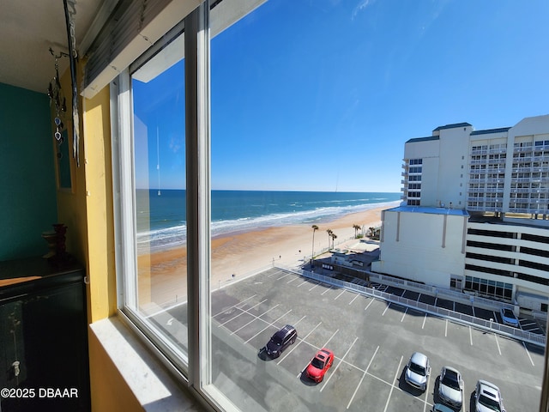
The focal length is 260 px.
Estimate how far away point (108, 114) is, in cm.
107.7
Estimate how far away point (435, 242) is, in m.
0.595
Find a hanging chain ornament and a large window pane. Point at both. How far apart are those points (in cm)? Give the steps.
Hanging chain ornament: pixel (57, 99), depth ≈ 118.5 cm
Large window pane: pixel (160, 192), depth ≈ 100.8 cm
Gap across the image ≈ 68.7 cm
Depth gap = 118.5 − 100.8 = 17.7 cm
Total distance = √(gap across the image² + depth gap²) = √(68.7² + 17.7²) = 70.9 cm
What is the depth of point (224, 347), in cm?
79.2
